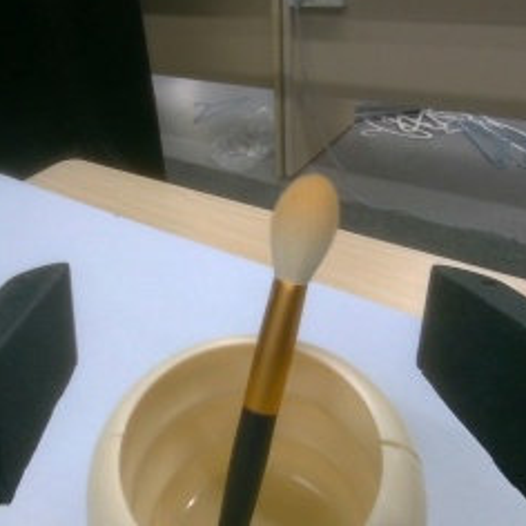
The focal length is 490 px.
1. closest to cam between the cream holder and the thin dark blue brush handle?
the thin dark blue brush handle
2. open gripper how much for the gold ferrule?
about 12 millimetres
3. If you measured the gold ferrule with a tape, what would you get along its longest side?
about 45 millimetres
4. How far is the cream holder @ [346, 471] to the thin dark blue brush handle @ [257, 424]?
about 58 millimetres
